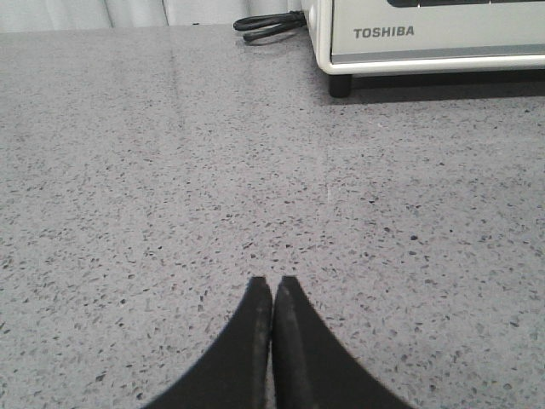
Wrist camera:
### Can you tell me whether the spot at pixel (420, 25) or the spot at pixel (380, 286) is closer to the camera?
the spot at pixel (380, 286)

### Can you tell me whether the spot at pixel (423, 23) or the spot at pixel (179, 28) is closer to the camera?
the spot at pixel (423, 23)

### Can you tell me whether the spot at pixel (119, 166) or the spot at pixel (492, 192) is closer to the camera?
the spot at pixel (492, 192)

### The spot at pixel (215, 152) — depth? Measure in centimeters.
27.4 centimetres

